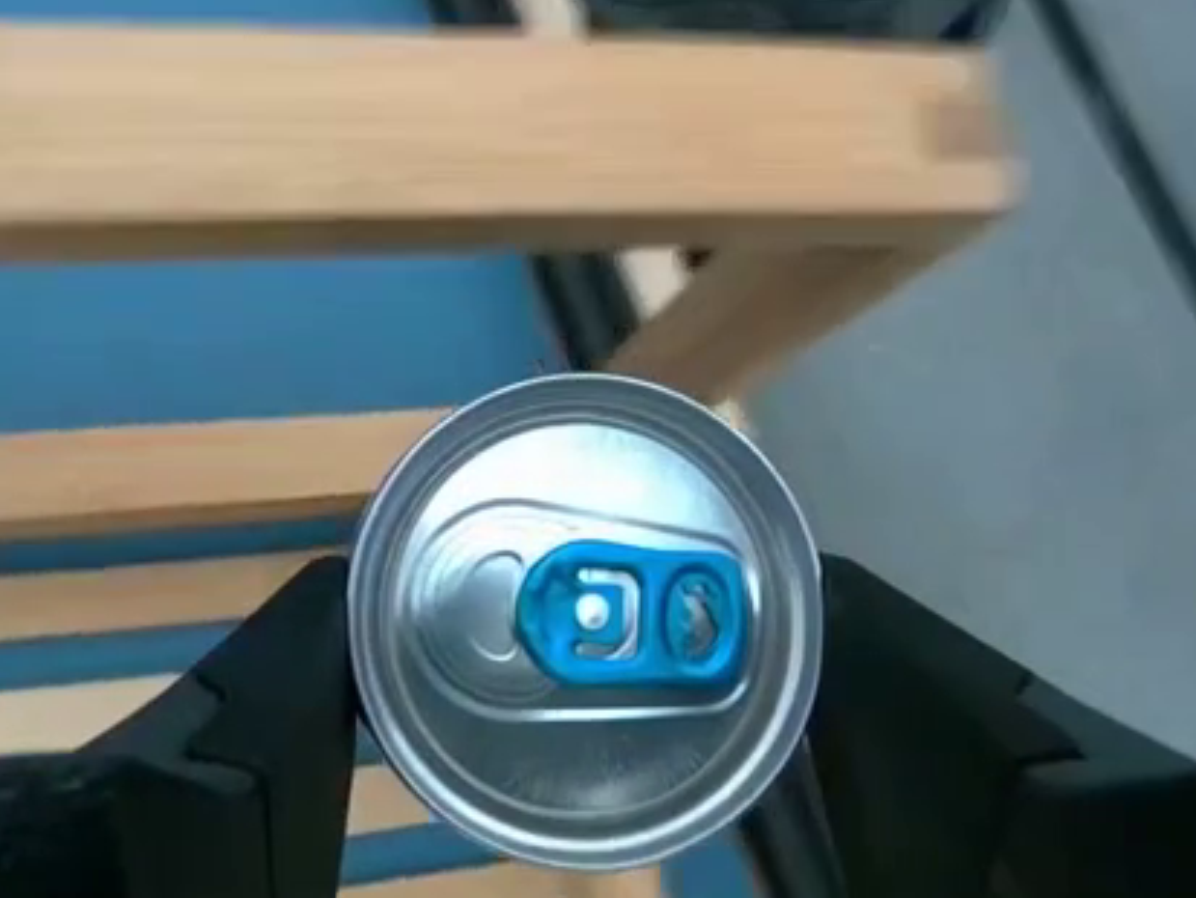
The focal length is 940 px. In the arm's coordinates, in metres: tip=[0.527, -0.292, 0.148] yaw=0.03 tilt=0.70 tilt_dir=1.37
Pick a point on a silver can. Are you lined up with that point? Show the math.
Silver can: pixel (583, 624)
Spot straight below the gripper: (581, 606)
Gap right in the image ≈ -0.003 m
Gap up in the image ≈ -0.004 m
Image right, in the arm's axes = (cos(yaw), sin(yaw)) = (cos(0.03), sin(0.03)) = (1.000, 0.030)
Image up, in the arm's axes = (-sin(yaw), cos(yaw)) = (-0.030, 1.000)
Move = gap right × image right + gap up × image up = -0.003 × (1.000, 0.030) + (-0.004) × (-0.030, 1.000) = (-0.003, -0.004) m
New position = tip + move = (0.527, -0.292) + (-0.003, -0.004) = (0.524, -0.296) m
Distance to move = √((-0.003)² + (-0.004)²) = 0.005 m
Lined up (within 0.02 m)? 0.005 < 0.02, so yes
